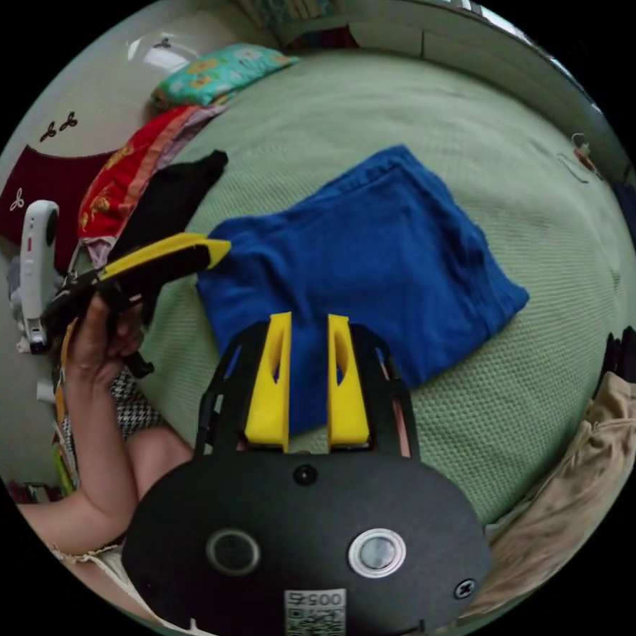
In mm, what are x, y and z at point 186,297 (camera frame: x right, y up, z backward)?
(-228, 38, -301)

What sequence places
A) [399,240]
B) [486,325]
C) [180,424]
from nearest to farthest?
1. [486,325]
2. [399,240]
3. [180,424]

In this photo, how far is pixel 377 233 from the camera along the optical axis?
9.21 inches

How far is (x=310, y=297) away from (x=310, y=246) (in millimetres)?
68

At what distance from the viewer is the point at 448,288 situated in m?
0.20

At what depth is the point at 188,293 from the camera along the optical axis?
0.30 m

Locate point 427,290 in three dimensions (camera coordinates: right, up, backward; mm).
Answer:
(126, 33, -209)

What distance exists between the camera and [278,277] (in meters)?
0.24

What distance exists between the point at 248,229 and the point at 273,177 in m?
0.13

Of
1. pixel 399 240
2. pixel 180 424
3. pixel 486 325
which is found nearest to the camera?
pixel 486 325

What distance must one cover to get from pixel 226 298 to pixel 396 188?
11.00 inches

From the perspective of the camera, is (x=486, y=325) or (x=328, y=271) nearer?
(x=486, y=325)

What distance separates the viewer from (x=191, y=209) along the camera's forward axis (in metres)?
0.33

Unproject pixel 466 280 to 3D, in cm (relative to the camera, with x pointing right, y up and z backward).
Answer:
(17.2, 4.5, -19.1)

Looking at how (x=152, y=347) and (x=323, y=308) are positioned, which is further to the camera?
(x=152, y=347)

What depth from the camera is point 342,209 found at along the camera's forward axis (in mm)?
247

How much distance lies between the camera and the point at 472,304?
18.4 cm

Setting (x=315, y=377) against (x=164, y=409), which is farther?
(x=164, y=409)

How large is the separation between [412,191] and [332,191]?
11.1 centimetres

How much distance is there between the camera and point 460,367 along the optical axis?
7.81 inches

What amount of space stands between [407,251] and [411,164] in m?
0.15

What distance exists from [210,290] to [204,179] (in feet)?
0.87

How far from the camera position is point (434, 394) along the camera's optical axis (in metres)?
0.20
